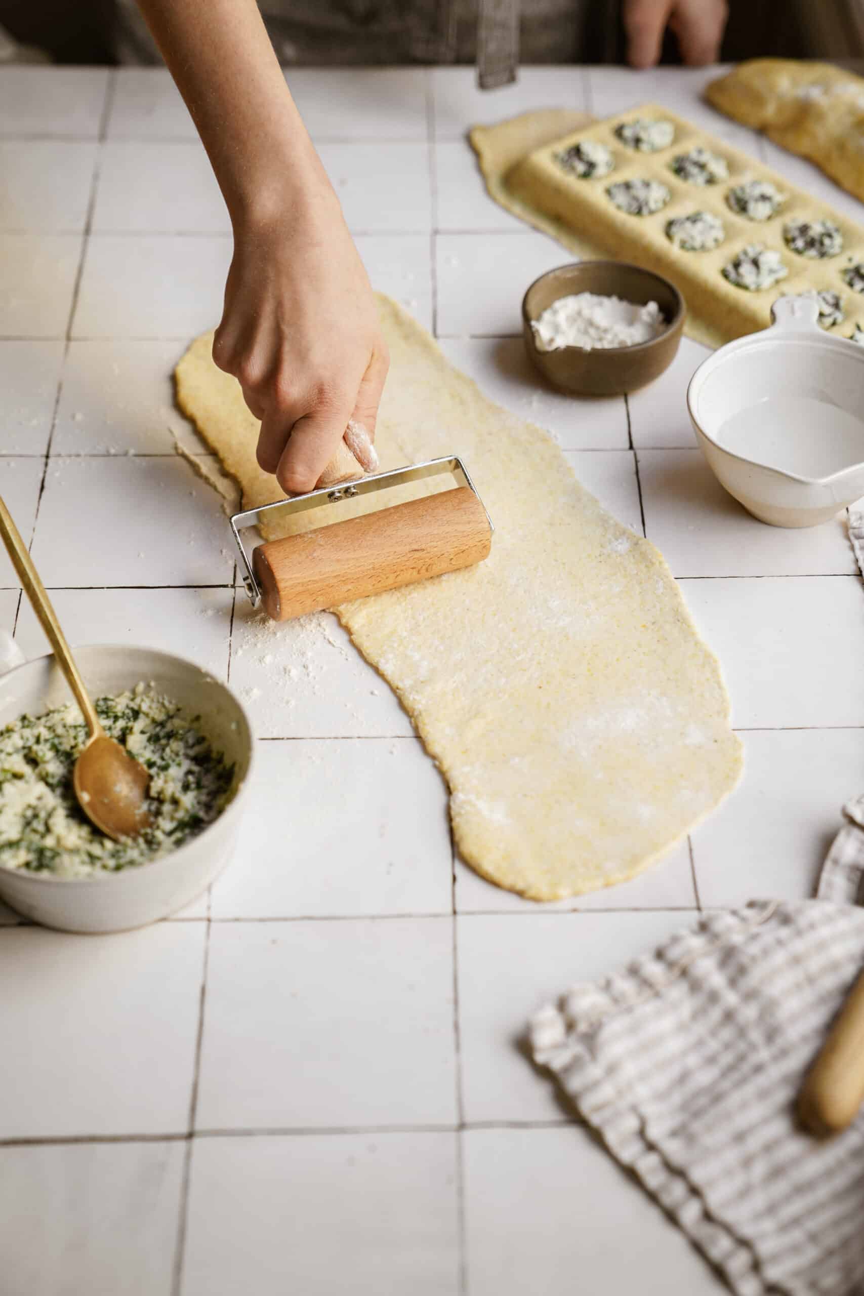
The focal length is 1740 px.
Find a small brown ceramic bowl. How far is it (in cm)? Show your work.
Position in the image: (612, 358)
Edges: (524, 331), (683, 325)
Size in pixels = √((683 - 524)² + (331 - 325)²) = 159 px
Physical size ≈ 8.9 cm
Depth = focal length · physical size / size in pixels = 1740 · 8.9 / 159 = 97.4 cm
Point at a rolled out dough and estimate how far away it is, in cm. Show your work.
Position in the image: (524, 640)
Edges: (207, 340), (663, 848)
Size in pixels = √((663 - 207)² + (848 - 340)²) = 683 px
Physical size ≈ 33.9 cm
Depth = focal length · physical size / size in pixels = 1740 · 33.9 / 683 = 86.4 cm
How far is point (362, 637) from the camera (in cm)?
87.5
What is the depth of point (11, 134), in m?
1.156
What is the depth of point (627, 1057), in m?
0.739
